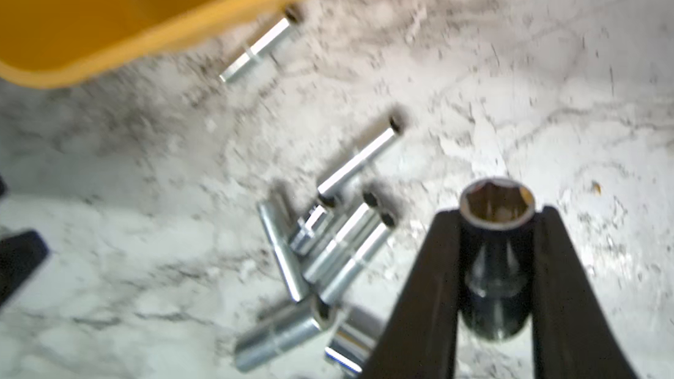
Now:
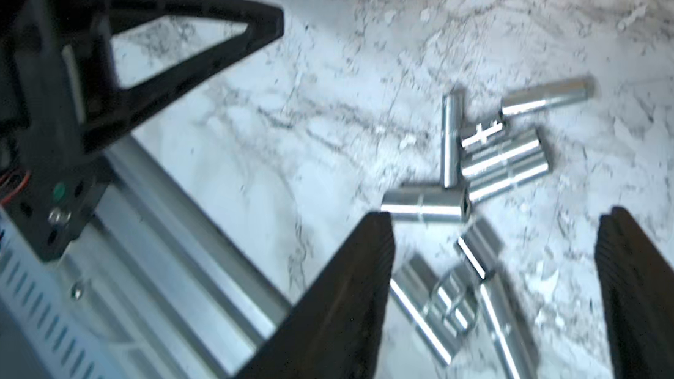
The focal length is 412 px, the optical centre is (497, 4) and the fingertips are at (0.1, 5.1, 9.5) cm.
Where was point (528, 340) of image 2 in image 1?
out of view
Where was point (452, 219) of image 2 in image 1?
[311, 334]
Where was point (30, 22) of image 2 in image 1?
out of view
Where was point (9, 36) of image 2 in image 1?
out of view
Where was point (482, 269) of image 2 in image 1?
[358, 366]
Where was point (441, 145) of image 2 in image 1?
[278, 257]
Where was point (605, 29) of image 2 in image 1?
[396, 49]
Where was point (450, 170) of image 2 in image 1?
[294, 280]
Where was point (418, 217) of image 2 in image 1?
[275, 351]
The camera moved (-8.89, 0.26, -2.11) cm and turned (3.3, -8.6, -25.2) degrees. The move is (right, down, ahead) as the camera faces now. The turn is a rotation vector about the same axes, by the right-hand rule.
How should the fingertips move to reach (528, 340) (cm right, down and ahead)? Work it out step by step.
In image 1: out of view, so can't triangulate
Depth ≈ 21.2 cm
Right of the camera ≈ 1.6 cm
Down from the camera ≈ 16.2 cm
Offset = (right, down, depth) - fingertips = (1.6, 16.2, 21.2) - (0.1, 5.1, 9.5) = (1.5, 11.1, 11.7) cm
Between the fingers? no
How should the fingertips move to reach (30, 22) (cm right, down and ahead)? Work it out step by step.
In image 1: out of view, so can't triangulate
Depth ≈ 14.2 cm
Right of the camera = (x - centre x) * depth / focal length = (30 - 497) * 14.2 / 412 = -16.1 cm
Down from the camera = (y - centre y) * depth / focal length = (22 - 4) * 14.2 / 412 = 0.6 cm
Offset = (right, down, depth) - fingertips = (-16.1, 0.6, 14.2) - (0.1, 5.1, 9.5) = (-16.2, -4.5, 4.7) cm
Between the fingers? no
